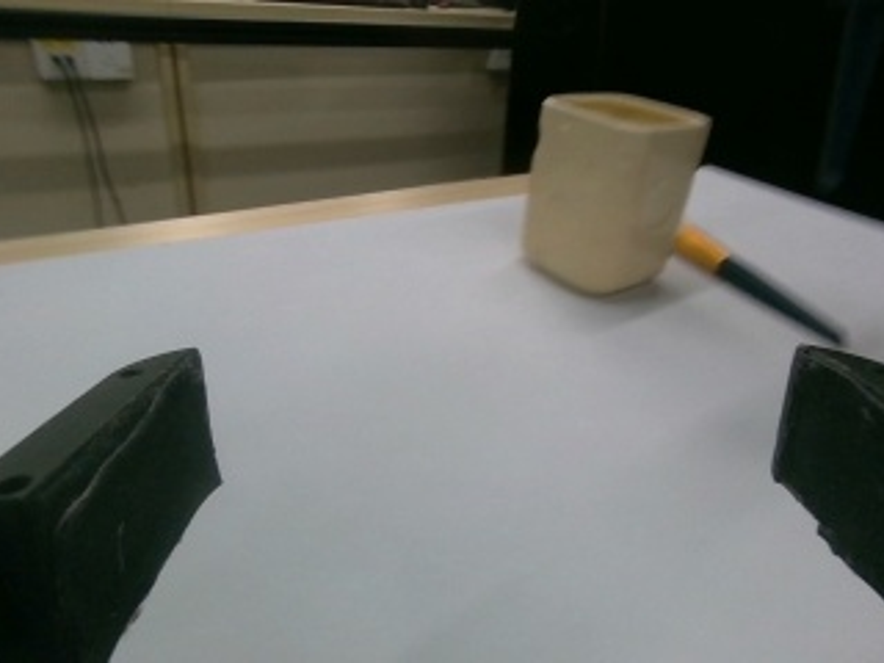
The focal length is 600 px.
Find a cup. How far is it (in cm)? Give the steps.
Pixel: (611, 194)
Endpoints: (530, 174), (683, 212)
Span in the image = sqrt((683 - 530)**2 + (212 - 174)**2) = 158 px
Actual span ~ 9.8 cm
Depth = focal length * actual span / span in the image = 600 * 9.8 / 158 = 37.2 cm
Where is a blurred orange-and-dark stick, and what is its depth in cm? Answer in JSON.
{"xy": [752, 277], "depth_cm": 40.7}
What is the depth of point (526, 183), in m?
0.651
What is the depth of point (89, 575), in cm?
6.4
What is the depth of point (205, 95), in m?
1.393
